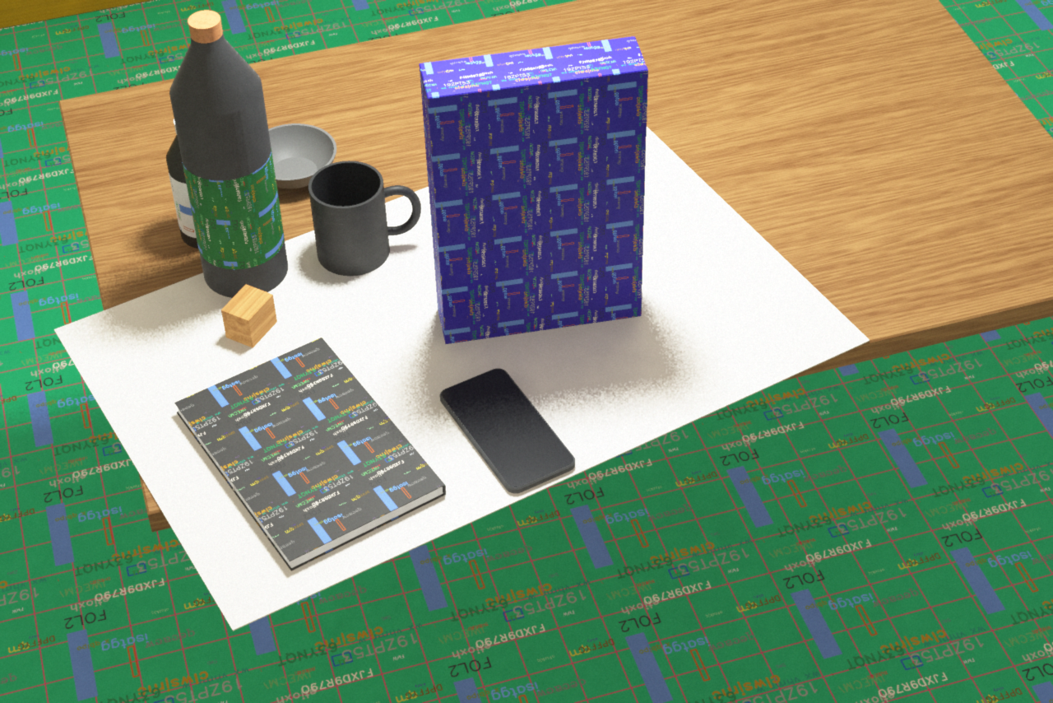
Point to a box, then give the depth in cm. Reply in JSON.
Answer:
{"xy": [536, 187], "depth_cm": 177.4}

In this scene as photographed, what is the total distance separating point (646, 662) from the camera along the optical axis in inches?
96.97

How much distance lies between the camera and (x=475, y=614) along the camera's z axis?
252.5 cm

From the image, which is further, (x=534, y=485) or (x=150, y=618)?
(x=150, y=618)

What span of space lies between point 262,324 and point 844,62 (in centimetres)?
77.7

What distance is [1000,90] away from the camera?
2173 millimetres

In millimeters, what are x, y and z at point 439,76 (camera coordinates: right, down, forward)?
(-78, -247, 1703)

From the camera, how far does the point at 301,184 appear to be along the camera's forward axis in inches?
80.68

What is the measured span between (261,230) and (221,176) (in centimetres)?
8.3

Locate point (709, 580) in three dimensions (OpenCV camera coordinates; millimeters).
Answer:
(246, 308, 2557)

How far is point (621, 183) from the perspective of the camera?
1.789m

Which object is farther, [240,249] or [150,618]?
[150,618]

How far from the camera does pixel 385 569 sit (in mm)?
2583

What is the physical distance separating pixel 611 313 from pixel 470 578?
2.513 ft

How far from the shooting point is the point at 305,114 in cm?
217.0

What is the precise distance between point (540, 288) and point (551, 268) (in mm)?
27

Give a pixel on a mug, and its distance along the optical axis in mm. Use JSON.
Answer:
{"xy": [354, 216], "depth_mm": 1915}

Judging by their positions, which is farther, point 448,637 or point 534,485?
point 448,637

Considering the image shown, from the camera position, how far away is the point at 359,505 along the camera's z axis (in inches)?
67.88
